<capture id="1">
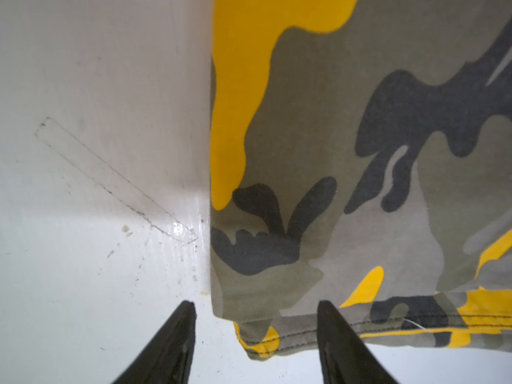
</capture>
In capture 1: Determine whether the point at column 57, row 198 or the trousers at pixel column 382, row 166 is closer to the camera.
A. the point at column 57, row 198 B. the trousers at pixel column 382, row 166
B.
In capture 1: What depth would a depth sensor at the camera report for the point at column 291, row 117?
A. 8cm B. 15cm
A.
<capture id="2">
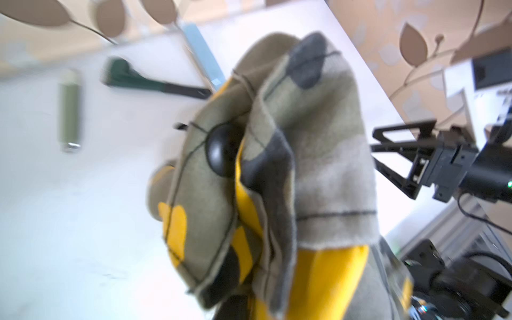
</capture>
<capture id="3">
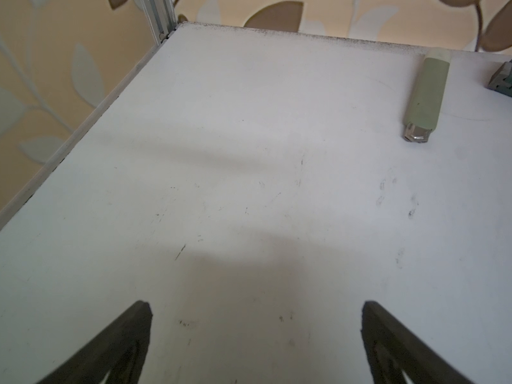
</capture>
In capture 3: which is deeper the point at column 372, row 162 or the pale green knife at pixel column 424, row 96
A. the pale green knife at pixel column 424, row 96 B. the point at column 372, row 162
A.
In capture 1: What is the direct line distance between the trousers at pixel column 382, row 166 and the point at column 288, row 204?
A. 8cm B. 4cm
B.
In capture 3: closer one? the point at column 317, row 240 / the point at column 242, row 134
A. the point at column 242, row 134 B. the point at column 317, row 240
B.
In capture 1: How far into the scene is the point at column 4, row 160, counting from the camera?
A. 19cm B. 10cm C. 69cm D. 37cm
B.
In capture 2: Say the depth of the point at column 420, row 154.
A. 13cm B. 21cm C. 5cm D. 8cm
B.
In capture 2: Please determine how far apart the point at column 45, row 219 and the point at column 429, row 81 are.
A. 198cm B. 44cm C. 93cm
C.
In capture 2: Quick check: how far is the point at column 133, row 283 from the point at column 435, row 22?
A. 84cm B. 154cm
A.
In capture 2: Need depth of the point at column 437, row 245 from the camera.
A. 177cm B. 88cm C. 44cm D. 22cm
C.
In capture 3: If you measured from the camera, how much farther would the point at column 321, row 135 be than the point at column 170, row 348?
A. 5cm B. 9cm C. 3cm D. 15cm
B.
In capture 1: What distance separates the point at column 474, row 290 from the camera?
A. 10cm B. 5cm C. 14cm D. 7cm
C.
